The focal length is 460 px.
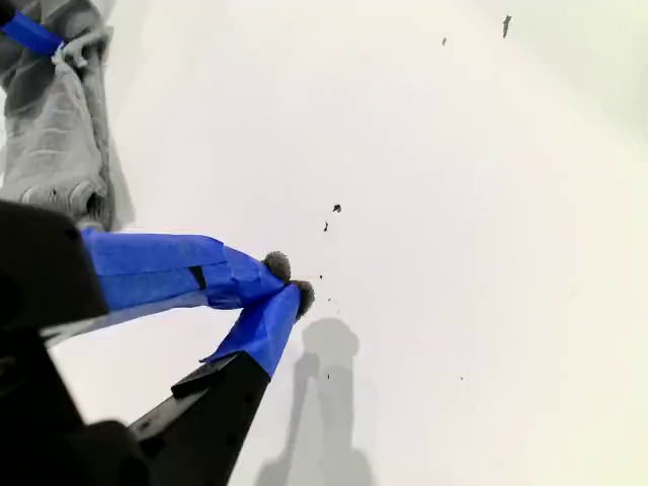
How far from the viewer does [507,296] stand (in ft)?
0.439

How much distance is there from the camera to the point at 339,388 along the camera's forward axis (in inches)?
6.00

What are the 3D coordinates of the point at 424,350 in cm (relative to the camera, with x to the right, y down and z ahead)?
(3.0, 3.3, 14.1)

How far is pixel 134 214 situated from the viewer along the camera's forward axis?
25.9 cm

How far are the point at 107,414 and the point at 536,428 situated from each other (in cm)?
18.4

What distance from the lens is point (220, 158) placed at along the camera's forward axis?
23.1 cm

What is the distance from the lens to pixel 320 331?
0.165m

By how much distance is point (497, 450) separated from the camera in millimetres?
121

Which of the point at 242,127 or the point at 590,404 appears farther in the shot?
the point at 242,127

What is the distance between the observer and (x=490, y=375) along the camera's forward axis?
0.129m

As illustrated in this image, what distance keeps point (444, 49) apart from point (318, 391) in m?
0.137

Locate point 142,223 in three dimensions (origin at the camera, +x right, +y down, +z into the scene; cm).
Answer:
(-10.1, -1.0, 25.0)

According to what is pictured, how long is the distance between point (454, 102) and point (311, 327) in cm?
9.7

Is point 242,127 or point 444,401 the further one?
point 242,127

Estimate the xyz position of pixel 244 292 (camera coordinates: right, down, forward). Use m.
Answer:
(-0.021, 0.012, 0.113)

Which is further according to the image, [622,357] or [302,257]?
[302,257]

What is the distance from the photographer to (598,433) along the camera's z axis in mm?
111

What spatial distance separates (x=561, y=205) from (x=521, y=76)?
0.167 ft

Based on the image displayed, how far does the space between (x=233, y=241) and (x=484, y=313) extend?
0.115 m

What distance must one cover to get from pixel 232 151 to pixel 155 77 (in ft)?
0.360

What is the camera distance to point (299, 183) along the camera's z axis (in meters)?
0.196
